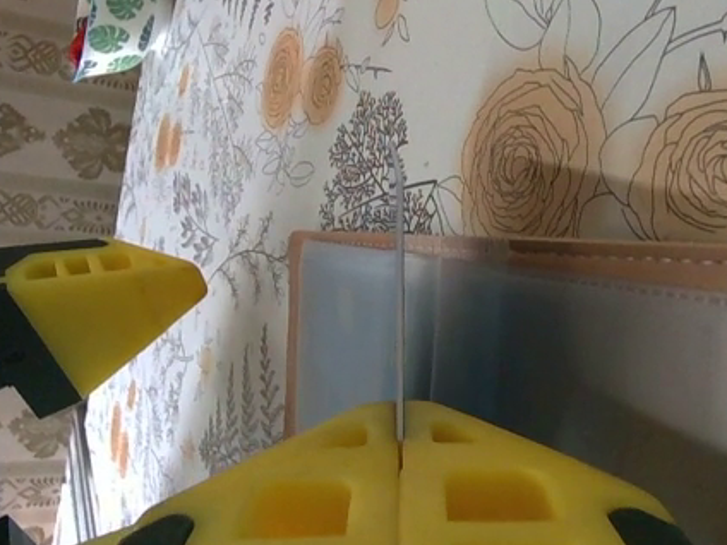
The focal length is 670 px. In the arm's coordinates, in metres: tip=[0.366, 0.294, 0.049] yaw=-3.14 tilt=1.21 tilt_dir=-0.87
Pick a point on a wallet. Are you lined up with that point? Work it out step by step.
Wallet: pixel (722, 377)
Where the gripper would land, going straight down: (558, 432)
Offset right in the image ≈ 0.031 m
Offset up in the image ≈ 0.006 m
Image right, in the arm's axes = (cos(yaw), sin(yaw)) = (cos(-3.14), sin(-3.14)) = (-1.000, -0.002)
Image up, in the arm's axes = (-sin(yaw), cos(yaw)) = (0.002, -1.000)
Move = offset right × image right + offset up × image up = 0.031 × (-1.000, -0.002) + 0.006 × (0.002, -1.000) = (-0.031, -0.006) m
Goal = tip + move = (0.366, 0.294) + (-0.031, -0.006) = (0.335, 0.288) m
Length of the move = √((-0.031)² + (-0.006)²) = 0.032 m
Lined up (within 0.02 m)? 0.032 ≥ 0.02, so no
